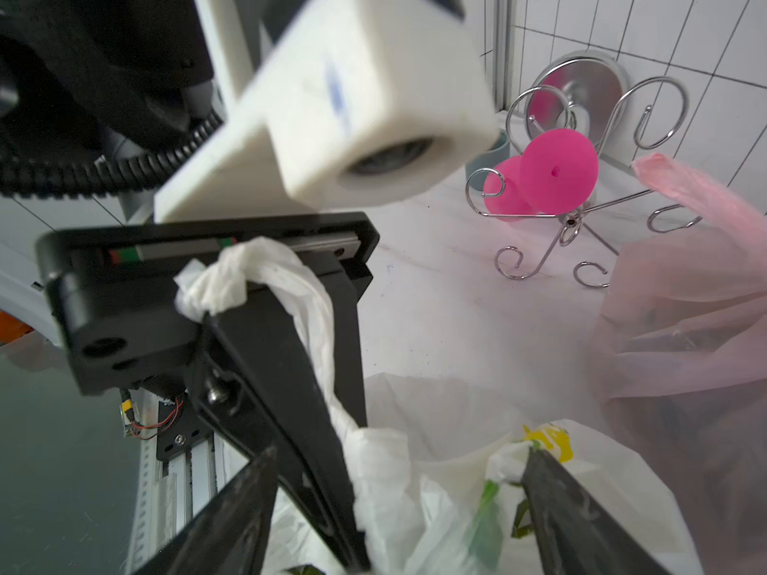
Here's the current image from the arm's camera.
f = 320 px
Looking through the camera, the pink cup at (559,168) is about 0.32 metres away.
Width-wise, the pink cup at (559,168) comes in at 0.08 metres.
